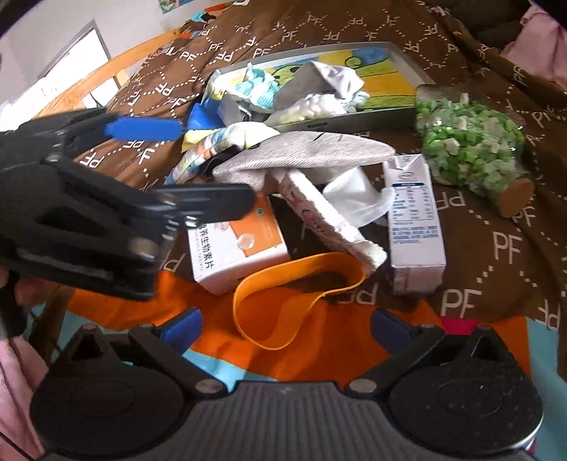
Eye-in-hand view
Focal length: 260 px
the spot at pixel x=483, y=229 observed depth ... 18.2 cm
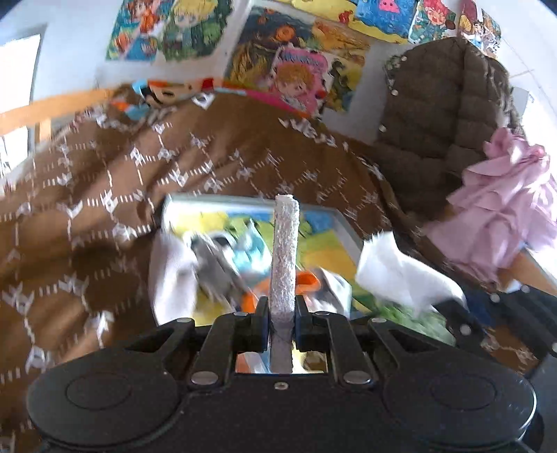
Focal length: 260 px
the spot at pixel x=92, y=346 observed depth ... 19.6 cm
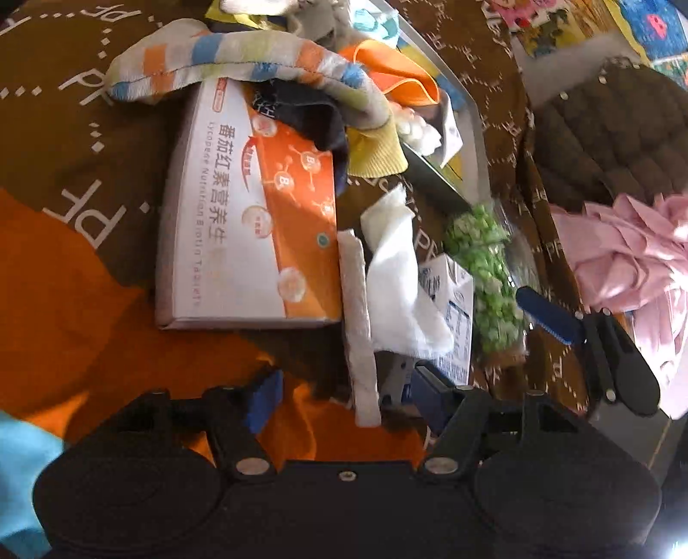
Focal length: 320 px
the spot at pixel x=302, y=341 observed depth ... 16.9 cm
